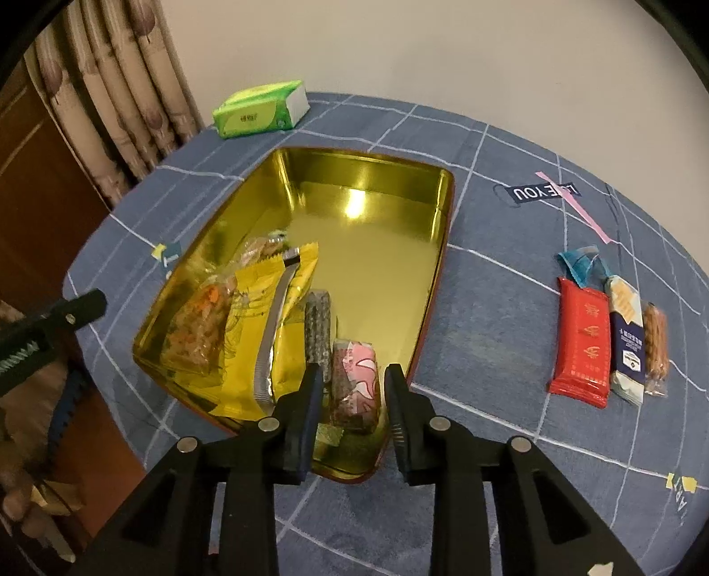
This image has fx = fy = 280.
Give the depth of the spot at pixel (484, 162) relative to the camera. Round it.
Answer:
Around 30 cm.
ok so the spot at pixel (256, 427) and the spot at pixel (327, 277), which one is further away from the camera in this shot
Answer:
Looks like the spot at pixel (327, 277).
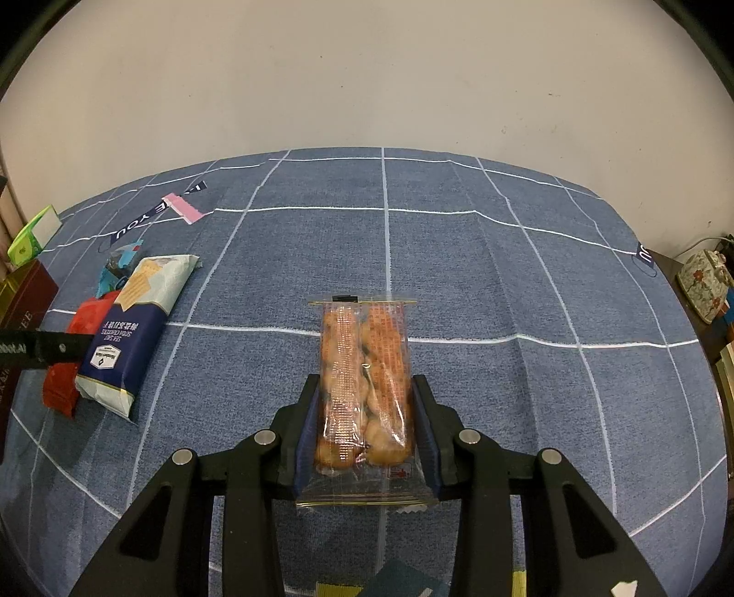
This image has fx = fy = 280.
Give the depth of the spot at pixel (521, 113) relative to the camera. Round it.
Answer:
Around 26 cm.
ok so the spot at pixel (390, 72) and the spot at pixel (157, 328), which one is further away from the camera in this shot
Answer:
Looks like the spot at pixel (390, 72).
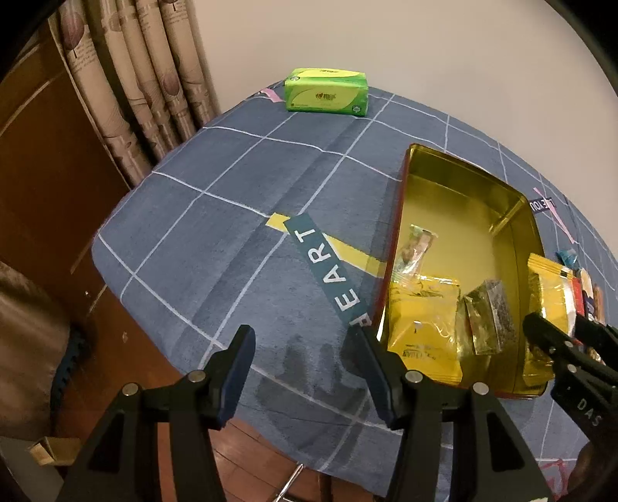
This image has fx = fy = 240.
Give the depth of the spot at pixel (349, 439) relative to the camera. Round it.
Answer:
Around 14 cm.
ok so the spot at pixel (345, 362) and the spot at pixel (362, 77), which one is further away from the camera in this shot
Answer:
Looks like the spot at pixel (362, 77).
